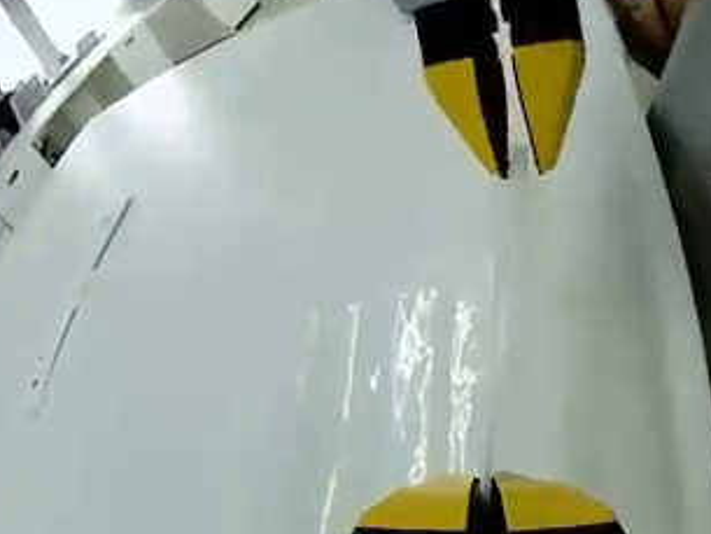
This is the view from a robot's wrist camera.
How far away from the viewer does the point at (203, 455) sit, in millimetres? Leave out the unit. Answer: 294
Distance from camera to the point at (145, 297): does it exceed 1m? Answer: no
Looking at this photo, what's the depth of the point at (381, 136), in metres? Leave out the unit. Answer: 0.404
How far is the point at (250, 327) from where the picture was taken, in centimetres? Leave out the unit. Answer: 34.1
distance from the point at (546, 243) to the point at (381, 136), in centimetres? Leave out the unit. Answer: 19.4
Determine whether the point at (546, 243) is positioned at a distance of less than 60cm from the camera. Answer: yes
